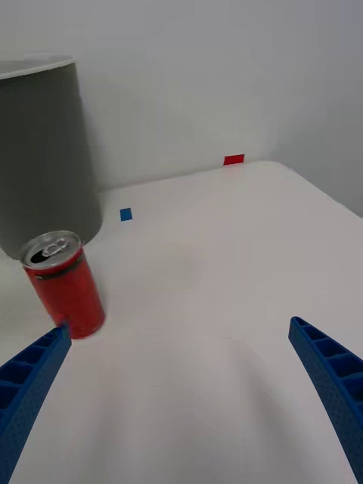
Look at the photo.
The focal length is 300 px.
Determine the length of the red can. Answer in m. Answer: 0.112m
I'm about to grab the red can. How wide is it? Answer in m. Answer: 0.049m
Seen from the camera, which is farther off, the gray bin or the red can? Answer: the gray bin
